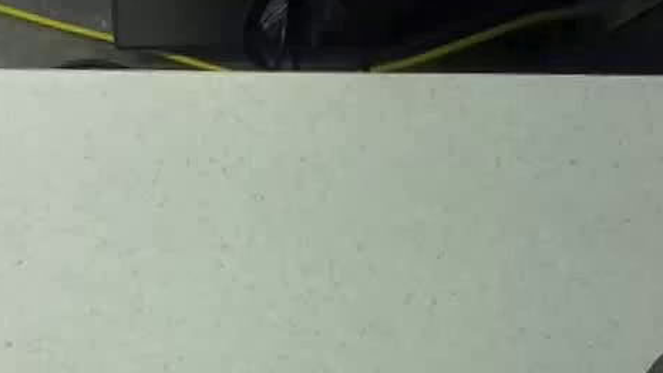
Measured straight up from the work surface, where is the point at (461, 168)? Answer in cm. 0.0
